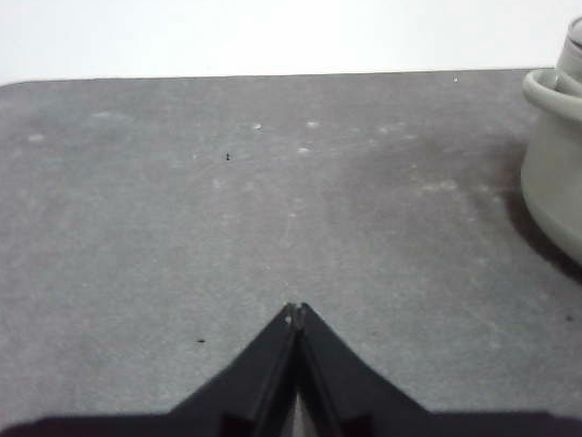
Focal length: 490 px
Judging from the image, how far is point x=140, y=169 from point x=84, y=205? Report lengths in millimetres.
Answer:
73 millimetres
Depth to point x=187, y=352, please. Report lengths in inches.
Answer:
11.1 inches
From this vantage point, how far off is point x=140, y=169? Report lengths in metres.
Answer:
0.475 metres
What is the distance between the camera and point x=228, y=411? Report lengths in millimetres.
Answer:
79 millimetres
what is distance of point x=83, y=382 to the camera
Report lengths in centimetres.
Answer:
26.5 centimetres
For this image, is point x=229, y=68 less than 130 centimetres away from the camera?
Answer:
yes
